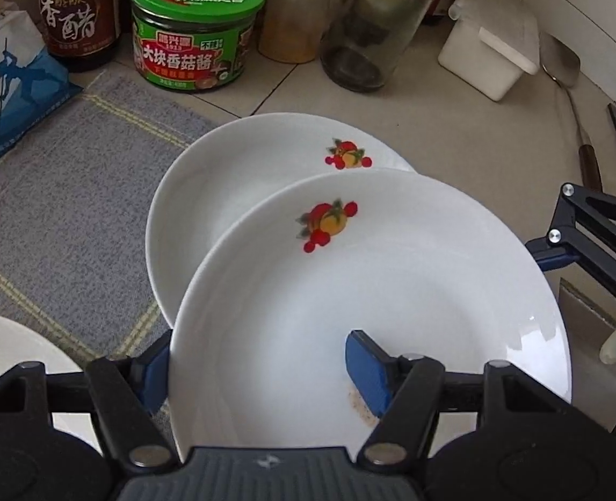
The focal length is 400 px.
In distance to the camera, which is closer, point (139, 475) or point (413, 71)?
point (139, 475)

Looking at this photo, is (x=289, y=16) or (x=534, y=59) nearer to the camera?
(x=289, y=16)

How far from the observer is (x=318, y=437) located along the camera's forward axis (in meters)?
0.142

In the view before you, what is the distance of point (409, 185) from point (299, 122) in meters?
0.107

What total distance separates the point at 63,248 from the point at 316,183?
15.5cm

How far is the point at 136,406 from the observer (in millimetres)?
73

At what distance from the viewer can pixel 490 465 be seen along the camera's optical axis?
0.056 meters

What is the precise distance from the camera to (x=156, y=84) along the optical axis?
0.923 feet

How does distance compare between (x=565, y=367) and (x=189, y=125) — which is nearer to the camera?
(x=565, y=367)

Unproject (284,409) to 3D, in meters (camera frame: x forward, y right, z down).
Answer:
(0.143, -0.008, 0.060)

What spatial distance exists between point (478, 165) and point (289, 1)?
0.217 m

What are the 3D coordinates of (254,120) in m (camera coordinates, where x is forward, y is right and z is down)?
(0.240, -0.032, -0.081)

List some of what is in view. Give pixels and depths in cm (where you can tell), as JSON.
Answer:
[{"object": "tiled counter", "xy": [433, 118], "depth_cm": 35.1}, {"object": "gray mat", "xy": [57, 204], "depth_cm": 21.5}, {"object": "green tub", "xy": [195, 26], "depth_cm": 23.1}, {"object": "glass bottle", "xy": [374, 6]}]

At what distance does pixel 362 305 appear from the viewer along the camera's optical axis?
0.169 m

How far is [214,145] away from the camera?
229 mm

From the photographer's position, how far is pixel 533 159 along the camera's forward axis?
1.231 ft

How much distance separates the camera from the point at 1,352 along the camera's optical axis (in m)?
0.151

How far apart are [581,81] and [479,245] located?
0.652m
